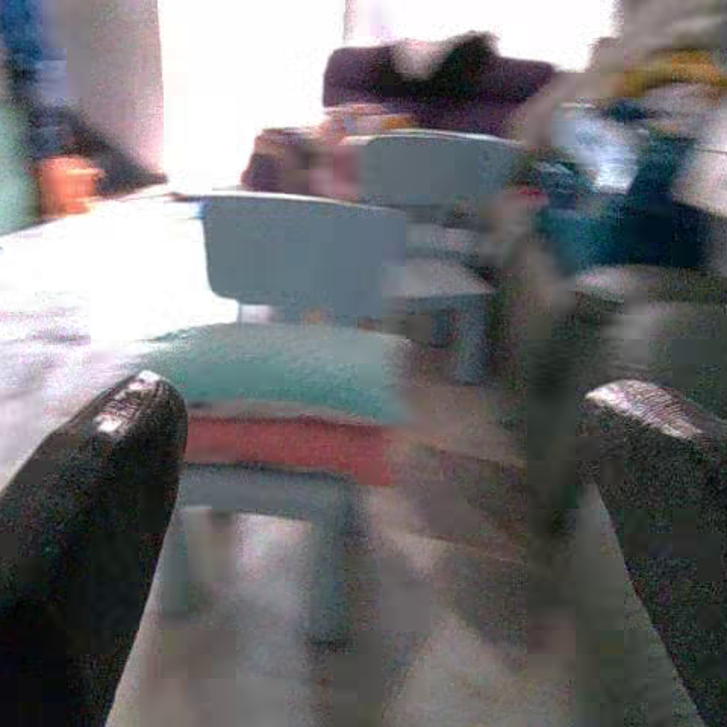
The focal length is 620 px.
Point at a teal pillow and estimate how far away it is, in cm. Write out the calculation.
Position in the image: (314, 367)
Edges: (143, 358), (398, 378)
Apparent size = sqrt((398 - 143)**2 + (378 - 358)**2) = 256 px
Actual size ~ 38.3 cm
Distance = focal length * actual size / apparent size = 620 * 38.3 / 256 = 92.8 cm
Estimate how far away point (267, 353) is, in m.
0.925
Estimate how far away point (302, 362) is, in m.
0.912
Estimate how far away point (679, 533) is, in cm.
7.7
